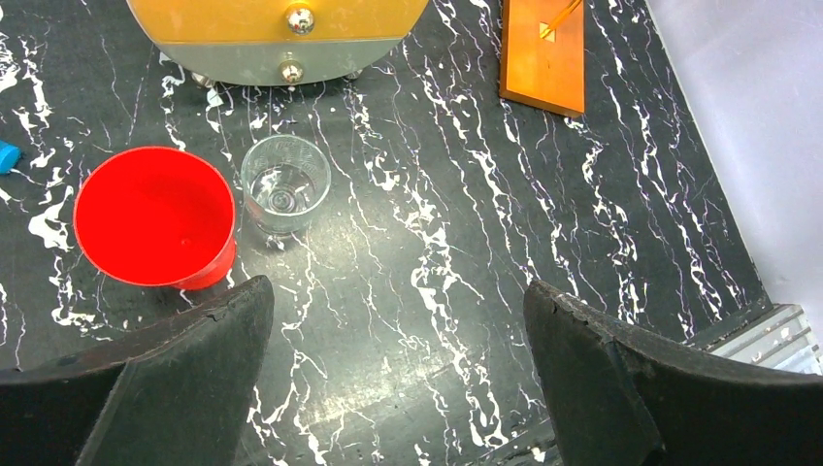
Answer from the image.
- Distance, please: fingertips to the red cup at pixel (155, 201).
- That's about 23.1 centimetres.
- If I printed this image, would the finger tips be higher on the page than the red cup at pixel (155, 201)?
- No.
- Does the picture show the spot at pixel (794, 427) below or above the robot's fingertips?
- The spot at pixel (794, 427) appears below the robot's fingertips in the picture.
